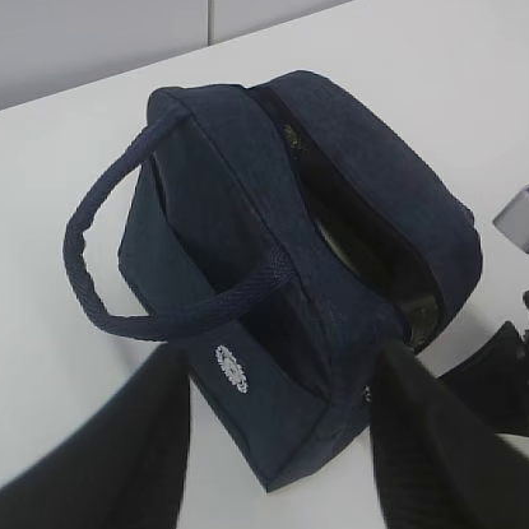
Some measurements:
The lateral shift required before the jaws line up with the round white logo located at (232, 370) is 2.6 cm to the left.
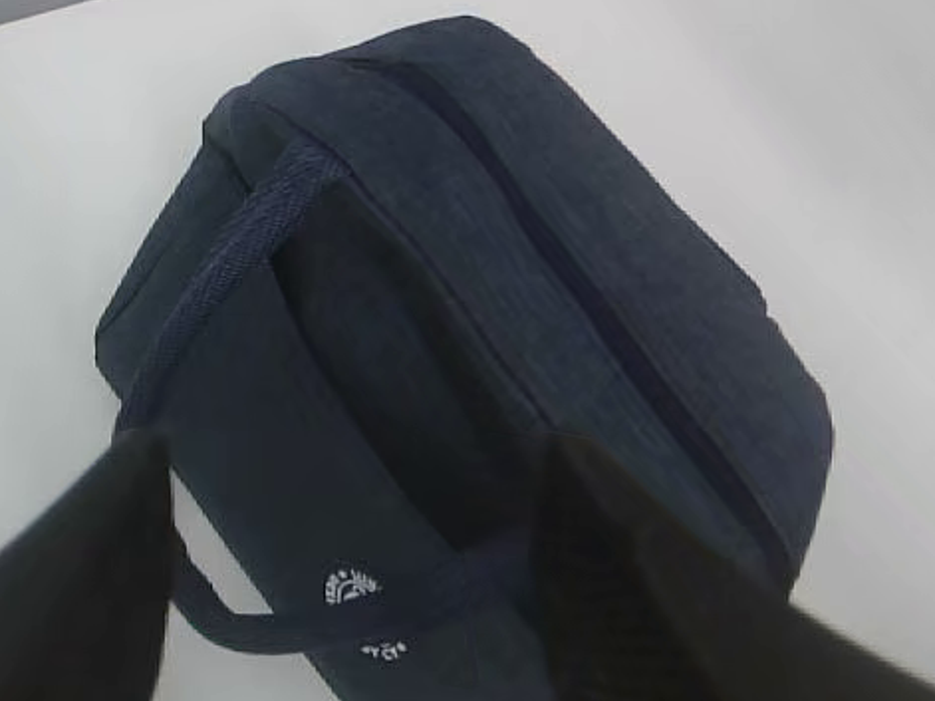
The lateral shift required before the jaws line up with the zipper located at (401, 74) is 1.5 cm to the right.
